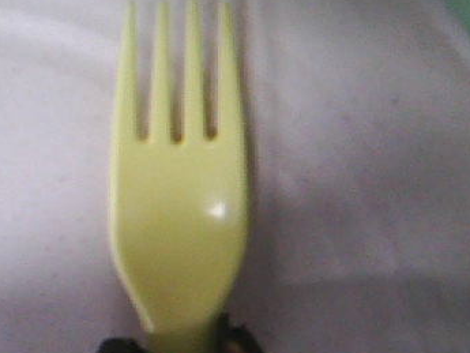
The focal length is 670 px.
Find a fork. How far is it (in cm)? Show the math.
Pixel: (177, 172)
Edge pixels: (119, 273), (236, 273)
Size in the image = 236 - 119 = 117 px
Physical size ≈ 2.0 cm
Depth = focal length * physical size / size in the image = 670 * 2.0 / 117 = 11.5 cm
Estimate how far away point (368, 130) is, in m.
0.12
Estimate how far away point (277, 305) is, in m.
0.13
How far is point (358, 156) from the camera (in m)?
0.12
